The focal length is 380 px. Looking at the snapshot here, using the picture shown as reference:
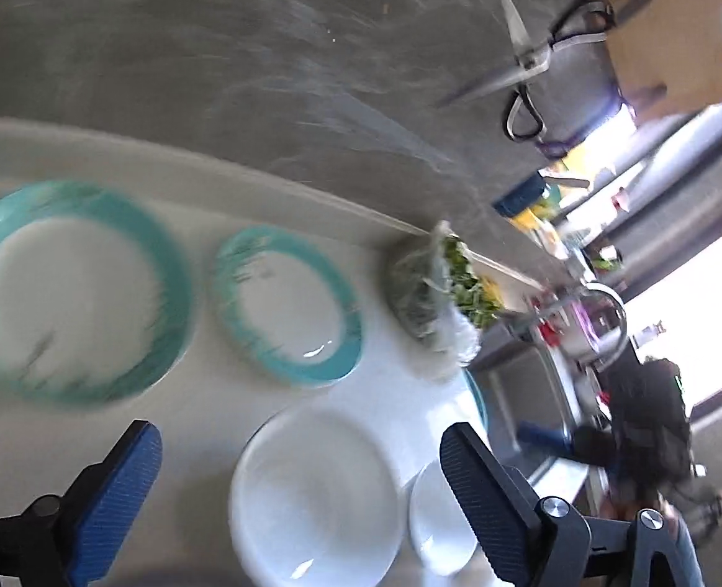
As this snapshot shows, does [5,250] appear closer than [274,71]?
Yes

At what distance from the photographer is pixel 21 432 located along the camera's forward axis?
0.176 meters

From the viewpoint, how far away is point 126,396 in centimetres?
24.4

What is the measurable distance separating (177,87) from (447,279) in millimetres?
458

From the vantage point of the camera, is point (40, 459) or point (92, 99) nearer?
point (40, 459)

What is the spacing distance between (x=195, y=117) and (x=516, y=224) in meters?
0.622

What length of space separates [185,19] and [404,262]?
0.483 m

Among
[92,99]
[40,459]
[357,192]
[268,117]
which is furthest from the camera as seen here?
[357,192]

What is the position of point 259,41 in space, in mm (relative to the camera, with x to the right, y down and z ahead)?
(-76, -218, 270)

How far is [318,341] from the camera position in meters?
0.445

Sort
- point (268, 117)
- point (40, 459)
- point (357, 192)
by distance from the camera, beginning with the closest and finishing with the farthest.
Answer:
point (40, 459) < point (268, 117) < point (357, 192)

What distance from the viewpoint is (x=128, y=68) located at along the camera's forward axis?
0.786 ft

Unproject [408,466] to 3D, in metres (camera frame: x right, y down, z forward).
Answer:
(0.066, 0.217, 0.454)

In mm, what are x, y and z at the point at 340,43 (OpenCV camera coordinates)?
(-9, -227, 297)

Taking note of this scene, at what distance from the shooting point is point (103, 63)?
0.222 metres

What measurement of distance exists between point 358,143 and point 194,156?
0.599ft

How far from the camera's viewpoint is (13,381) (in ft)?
0.612

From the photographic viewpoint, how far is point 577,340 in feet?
4.446

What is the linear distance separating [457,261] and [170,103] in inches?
18.95

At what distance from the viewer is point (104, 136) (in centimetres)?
28.0

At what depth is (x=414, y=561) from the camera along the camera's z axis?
354mm

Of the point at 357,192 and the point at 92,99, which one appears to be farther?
the point at 357,192

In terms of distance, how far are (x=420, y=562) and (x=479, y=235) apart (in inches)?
22.50
